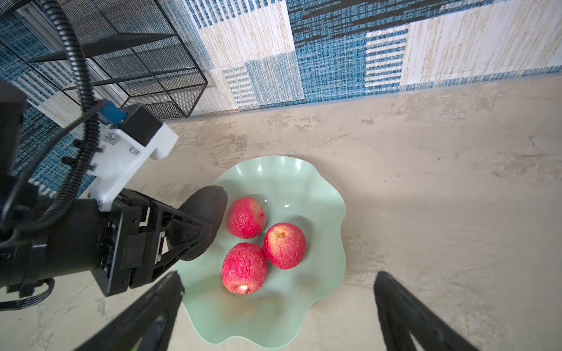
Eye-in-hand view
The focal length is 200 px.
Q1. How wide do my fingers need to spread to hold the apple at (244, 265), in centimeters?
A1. 6

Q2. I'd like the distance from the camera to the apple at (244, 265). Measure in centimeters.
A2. 24

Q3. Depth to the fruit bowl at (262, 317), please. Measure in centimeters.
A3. 21

